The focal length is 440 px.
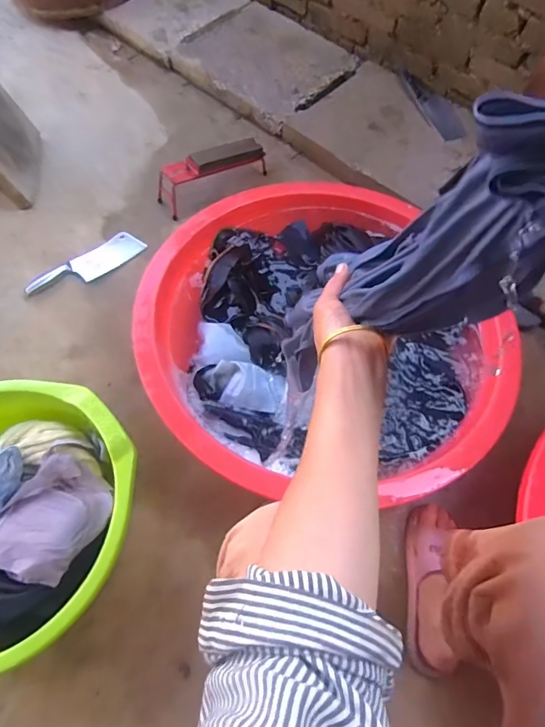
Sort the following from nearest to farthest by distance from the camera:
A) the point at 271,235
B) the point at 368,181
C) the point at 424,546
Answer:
1. the point at 424,546
2. the point at 271,235
3. the point at 368,181

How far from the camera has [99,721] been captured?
67.7 cm

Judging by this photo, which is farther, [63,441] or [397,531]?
[397,531]

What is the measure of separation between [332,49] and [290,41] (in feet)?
0.54

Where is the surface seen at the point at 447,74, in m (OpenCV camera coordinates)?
(0.510, -0.841, 1.270)

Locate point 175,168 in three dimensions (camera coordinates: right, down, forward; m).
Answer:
(-0.241, -0.488, 1.092)

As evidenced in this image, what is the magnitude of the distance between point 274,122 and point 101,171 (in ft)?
1.72

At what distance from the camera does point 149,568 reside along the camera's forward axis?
751 millimetres

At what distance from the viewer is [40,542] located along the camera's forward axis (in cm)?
58.9

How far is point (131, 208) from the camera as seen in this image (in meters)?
1.17

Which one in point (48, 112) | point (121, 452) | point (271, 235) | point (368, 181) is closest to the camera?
point (121, 452)

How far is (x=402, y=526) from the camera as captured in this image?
0.79m

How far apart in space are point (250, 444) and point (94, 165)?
3.213 ft

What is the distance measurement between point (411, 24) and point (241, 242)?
0.91 m

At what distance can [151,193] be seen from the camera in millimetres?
1207

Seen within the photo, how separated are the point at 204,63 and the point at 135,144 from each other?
0.37 m

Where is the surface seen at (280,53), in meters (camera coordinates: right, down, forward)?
(0.027, -1.046, 1.474)

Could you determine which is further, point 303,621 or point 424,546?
point 424,546

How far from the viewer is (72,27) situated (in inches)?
64.55

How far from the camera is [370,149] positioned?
1.22 meters

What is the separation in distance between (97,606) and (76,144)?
1.22 metres

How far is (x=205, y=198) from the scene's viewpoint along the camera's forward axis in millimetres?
1186

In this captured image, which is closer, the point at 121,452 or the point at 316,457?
the point at 316,457
